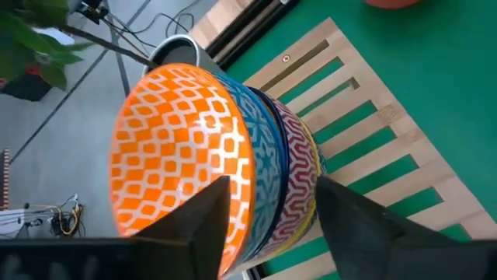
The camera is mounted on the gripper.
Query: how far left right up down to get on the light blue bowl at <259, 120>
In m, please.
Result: Slide 0.006 metres to the left and 0.023 metres up.
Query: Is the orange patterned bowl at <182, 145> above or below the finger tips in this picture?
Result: In the picture, the orange patterned bowl at <182, 145> is above the finger tips.
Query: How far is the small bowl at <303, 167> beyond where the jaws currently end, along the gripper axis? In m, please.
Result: Looks like 0.037 metres.
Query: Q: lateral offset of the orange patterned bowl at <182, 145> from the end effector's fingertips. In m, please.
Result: 0.061 metres to the left, roughly.
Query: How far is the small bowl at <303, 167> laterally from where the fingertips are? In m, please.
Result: My estimate is 0.020 metres to the right.
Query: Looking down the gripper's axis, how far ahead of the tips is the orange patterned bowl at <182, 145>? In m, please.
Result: 0.078 metres forward.
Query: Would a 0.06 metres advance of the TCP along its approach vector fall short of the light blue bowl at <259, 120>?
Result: no
